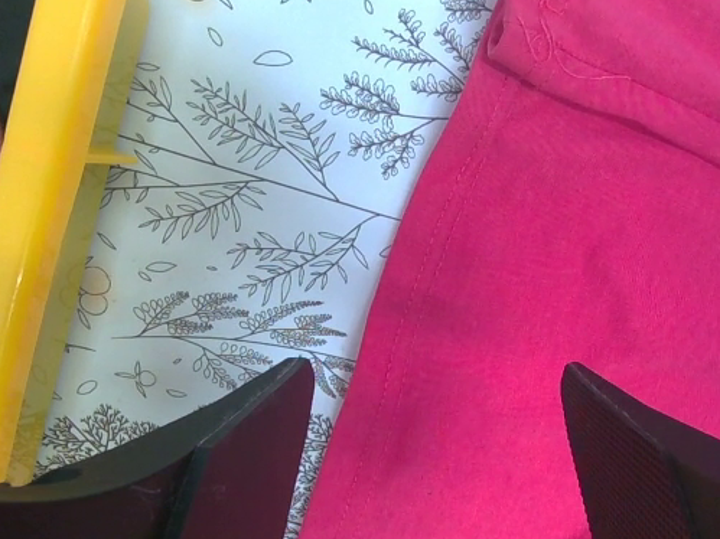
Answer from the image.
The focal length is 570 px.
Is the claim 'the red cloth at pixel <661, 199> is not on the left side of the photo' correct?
yes
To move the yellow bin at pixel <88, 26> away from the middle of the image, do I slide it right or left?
left
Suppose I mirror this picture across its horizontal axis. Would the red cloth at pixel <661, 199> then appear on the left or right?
right
